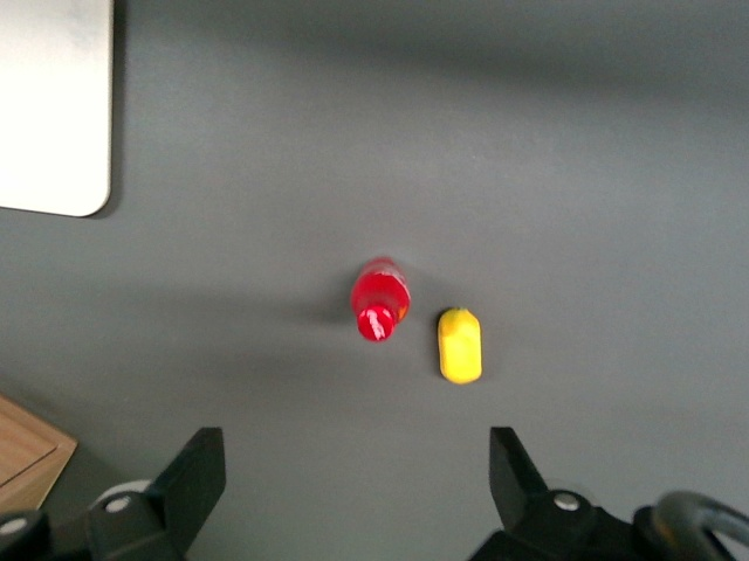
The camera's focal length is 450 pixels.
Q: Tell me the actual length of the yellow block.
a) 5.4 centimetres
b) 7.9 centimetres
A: b) 7.9 centimetres
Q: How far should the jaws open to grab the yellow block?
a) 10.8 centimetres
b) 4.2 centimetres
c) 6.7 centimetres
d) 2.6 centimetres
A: b) 4.2 centimetres
